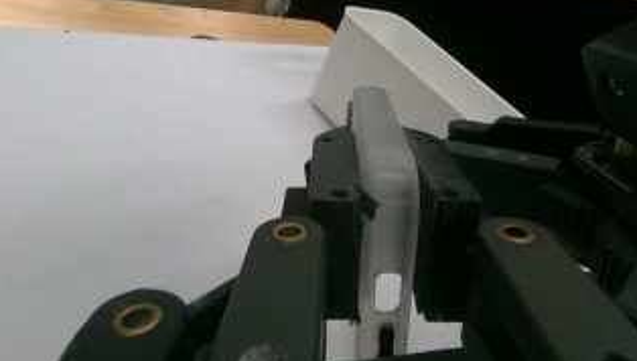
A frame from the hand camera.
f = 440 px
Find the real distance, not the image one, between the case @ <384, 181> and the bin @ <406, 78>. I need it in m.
0.280 m
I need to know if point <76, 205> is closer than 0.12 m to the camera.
no
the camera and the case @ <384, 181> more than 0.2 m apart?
no
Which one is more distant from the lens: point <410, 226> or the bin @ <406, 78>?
the bin @ <406, 78>
